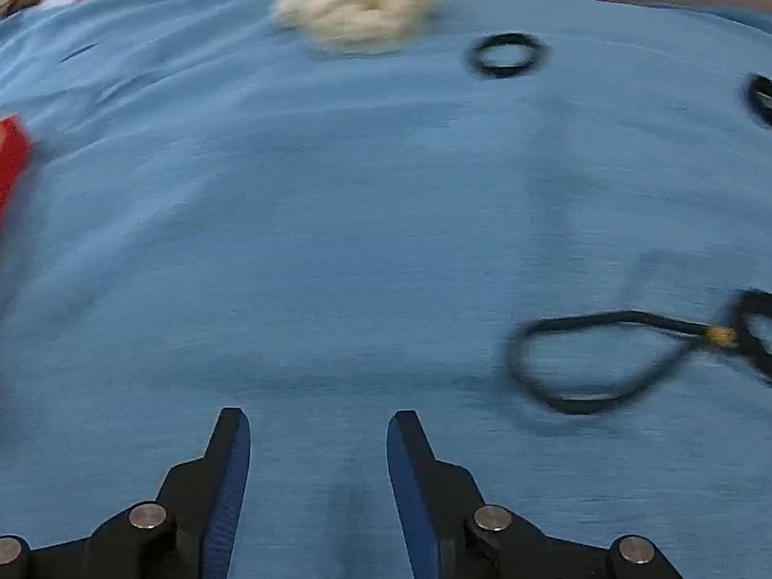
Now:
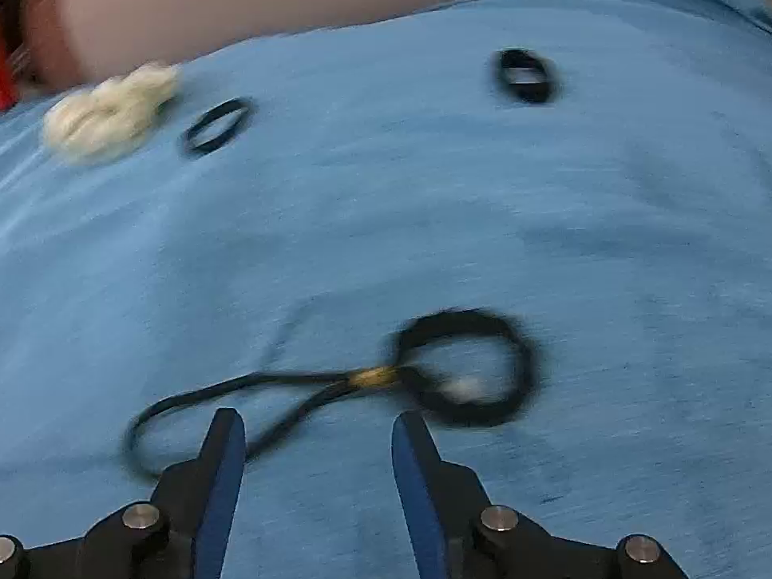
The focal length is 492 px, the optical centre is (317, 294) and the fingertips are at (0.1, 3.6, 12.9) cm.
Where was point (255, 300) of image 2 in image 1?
[599, 239]
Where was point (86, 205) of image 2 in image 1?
[358, 92]
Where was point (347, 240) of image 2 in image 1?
[672, 205]
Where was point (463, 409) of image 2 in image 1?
out of view
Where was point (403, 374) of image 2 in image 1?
[742, 337]
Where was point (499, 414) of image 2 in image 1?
out of view
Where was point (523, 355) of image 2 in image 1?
out of view
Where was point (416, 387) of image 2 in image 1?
[752, 351]
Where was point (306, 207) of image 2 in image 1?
[626, 162]
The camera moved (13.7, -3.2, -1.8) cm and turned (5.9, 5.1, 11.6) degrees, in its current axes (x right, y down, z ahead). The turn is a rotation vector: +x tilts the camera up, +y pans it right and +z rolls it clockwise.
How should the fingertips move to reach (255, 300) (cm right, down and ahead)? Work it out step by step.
In image 1: (599, 239)
Lens distortion: too large to triangulate
Depth by eye: about 22.8 cm
Right of the camera = (x - centre x) * depth / focal length = (255 - 317) * 22.8 / 492 = -2.9 cm
Down from the camera = (y - centre y) * depth / focal length = (300 - 294) * 22.8 / 492 = 0.3 cm
From the fingertips = (right, down, depth) - fingertips = (-2.9, 0.3, 22.8) - (0.1, 3.6, 12.9) = (-3.0, -3.3, 9.9) cm
Between the fingers? no
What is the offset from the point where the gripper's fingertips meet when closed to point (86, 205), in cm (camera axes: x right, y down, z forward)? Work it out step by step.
In image 1: (358, 92)
Lens distortion: too large to triangulate
Depth by eye: about 31.1 cm
Right of the camera: about -16.1 cm
Down from the camera: about -6.2 cm
From the fingertips = (right, down, depth) - fingertips = (-16.1, -6.2, 31.1) - (0.1, 3.6, 12.9) = (-16.2, -9.8, 18.2) cm
Between the fingers? no
